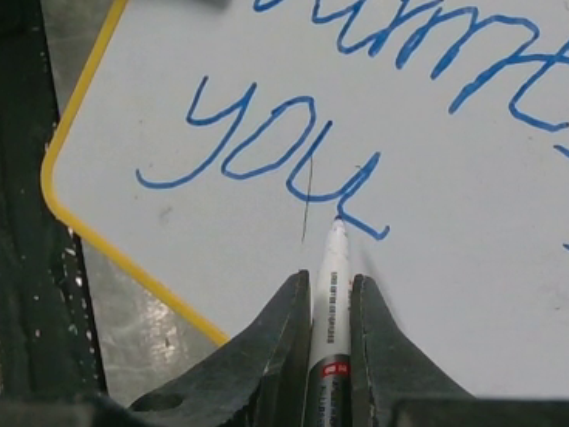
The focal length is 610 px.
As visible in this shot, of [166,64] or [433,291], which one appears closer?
[433,291]

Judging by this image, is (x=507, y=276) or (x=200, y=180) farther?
(x=200, y=180)

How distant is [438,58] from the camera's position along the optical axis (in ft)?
0.72

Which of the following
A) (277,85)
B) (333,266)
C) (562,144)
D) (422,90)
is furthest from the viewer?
(277,85)

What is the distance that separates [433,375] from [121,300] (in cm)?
37.0

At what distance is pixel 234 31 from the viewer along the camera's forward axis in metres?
0.25

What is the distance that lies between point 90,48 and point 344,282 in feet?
1.36

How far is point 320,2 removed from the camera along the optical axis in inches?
9.36

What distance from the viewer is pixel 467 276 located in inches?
8.53

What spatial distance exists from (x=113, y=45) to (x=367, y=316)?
0.20m

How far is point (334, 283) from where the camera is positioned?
5.95 inches

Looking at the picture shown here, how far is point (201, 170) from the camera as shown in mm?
262

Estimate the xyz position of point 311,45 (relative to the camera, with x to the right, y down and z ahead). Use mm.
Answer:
(11, -66, 240)

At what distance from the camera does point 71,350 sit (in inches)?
16.55

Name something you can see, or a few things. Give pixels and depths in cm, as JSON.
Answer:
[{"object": "blue marker", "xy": [333, 274], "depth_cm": 15.6}]

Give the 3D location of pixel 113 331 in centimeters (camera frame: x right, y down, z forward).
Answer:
(-11.4, 8.0, 42.3)

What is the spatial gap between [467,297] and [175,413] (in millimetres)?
165

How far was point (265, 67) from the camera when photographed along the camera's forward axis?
249 mm
